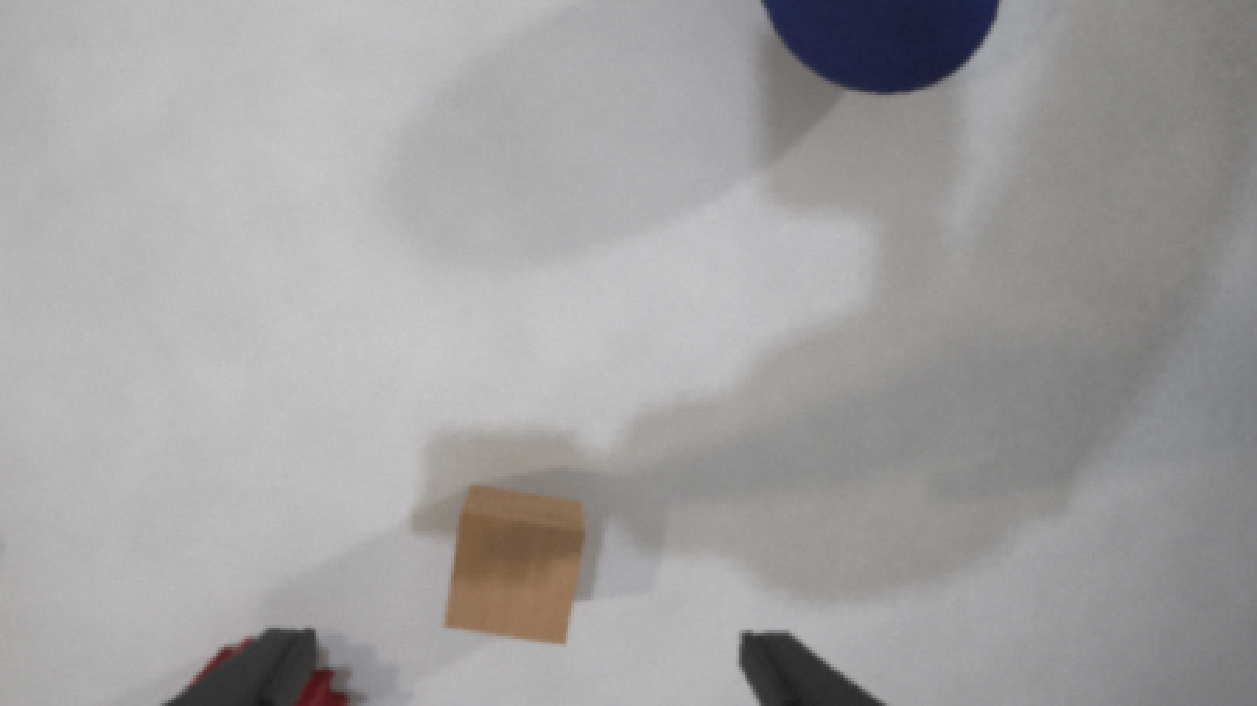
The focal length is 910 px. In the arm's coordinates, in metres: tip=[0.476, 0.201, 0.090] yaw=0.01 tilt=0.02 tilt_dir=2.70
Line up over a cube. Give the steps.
Cube: pixel (516, 564)
Going straight down, the gripper lands at: (532, 577)
Error right in the image ~ -0.004 m
Error up in the image ~ 0.003 m
Image right, in the arm's axes = (cos(yaw), sin(yaw)) = (cos(0.01), sin(0.01)) = (1.000, 0.010)
Image up, in the arm's axes = (-sin(yaw), cos(yaw)) = (-0.010, 1.000)
Move = error right * image right + error up * image up = -0.004 * (1.000, 0.010) + 0.003 * (-0.010, 1.000) = (-0.004, 0.003) m
Target = tip + move = (0.476, 0.201) + (-0.004, 0.003) = (0.472, 0.204) m
Distance to move = sqrt((-0.004)**2 + 0.003**2) = 0.005 m
Lined up before moving (within 0.02 m)? 0.005 < 0.02, so yes
